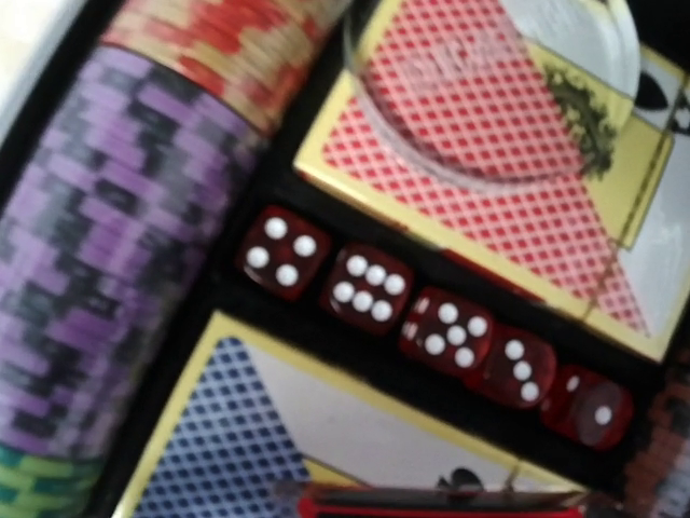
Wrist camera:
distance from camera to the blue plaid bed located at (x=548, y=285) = not in the image
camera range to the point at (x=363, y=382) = 10.7 cm
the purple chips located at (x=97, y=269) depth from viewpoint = 8.6 cm
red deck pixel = (x=507, y=227)
